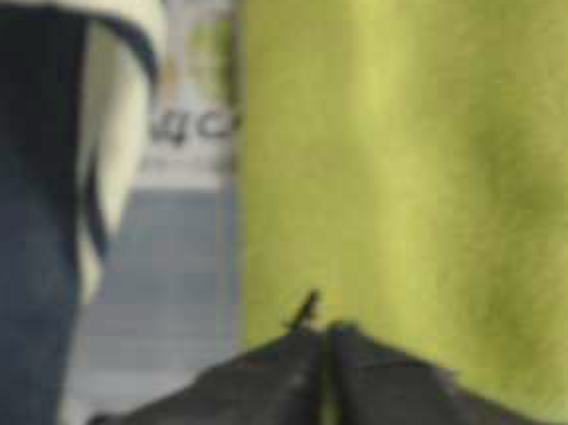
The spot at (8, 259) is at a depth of 315 mm.
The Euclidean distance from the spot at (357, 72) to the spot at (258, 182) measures 36 mm.
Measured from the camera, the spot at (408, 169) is 306 mm away.
